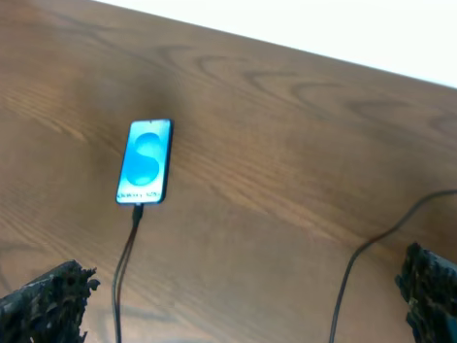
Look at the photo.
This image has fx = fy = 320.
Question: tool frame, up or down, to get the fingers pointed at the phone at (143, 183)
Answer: down

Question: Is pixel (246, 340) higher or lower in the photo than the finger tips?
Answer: lower

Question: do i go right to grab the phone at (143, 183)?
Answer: no

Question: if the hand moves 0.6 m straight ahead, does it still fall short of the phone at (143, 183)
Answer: no

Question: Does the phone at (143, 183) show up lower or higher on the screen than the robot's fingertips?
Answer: higher

